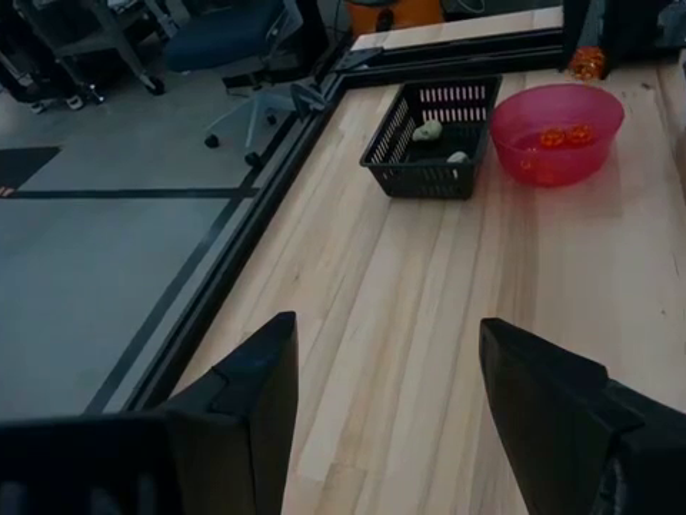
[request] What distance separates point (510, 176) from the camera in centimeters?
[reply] 44.1 cm
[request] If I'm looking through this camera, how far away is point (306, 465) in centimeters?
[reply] 30.8 cm
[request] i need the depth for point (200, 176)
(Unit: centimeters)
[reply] 241.5 cm
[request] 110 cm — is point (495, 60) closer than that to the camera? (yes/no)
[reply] yes
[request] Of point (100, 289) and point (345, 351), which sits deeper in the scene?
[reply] point (100, 289)
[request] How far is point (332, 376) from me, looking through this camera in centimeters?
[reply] 34.9 cm
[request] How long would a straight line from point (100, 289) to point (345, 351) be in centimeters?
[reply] 190.3 cm
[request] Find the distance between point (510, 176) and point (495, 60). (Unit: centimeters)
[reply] 21.7 cm
